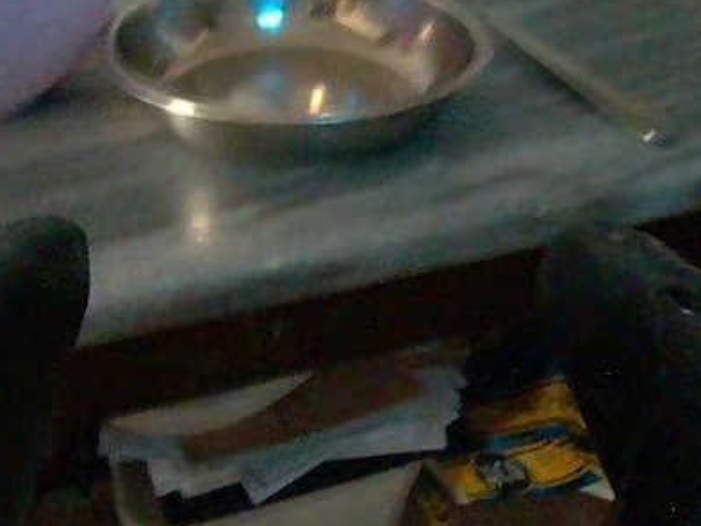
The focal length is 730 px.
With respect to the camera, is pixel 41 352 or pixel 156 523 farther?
pixel 156 523

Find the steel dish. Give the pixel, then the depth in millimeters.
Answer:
(298,57), 303 millimeters

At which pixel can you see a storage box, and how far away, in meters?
[266,512], 0.729 meters

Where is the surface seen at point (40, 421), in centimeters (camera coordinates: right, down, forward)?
(-3.6, 1.8, 8.1)

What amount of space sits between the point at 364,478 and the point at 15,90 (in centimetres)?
60.5

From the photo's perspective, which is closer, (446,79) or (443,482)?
(446,79)

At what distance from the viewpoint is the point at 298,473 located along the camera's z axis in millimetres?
715

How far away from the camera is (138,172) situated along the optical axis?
244 millimetres

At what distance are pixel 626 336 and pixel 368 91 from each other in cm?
21.7

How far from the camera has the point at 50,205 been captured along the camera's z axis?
228 mm

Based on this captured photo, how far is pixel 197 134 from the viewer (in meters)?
0.239

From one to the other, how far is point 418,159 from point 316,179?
3.8 cm

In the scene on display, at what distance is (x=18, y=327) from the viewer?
7.3cm

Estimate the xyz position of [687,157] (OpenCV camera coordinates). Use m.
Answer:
(0.120, -0.038, 0.270)

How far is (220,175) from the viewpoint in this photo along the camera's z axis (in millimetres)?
245

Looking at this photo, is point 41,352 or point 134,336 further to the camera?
point 134,336

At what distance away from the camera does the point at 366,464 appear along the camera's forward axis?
2.509 ft

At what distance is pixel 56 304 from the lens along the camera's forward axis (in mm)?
85

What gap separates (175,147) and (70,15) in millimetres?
58
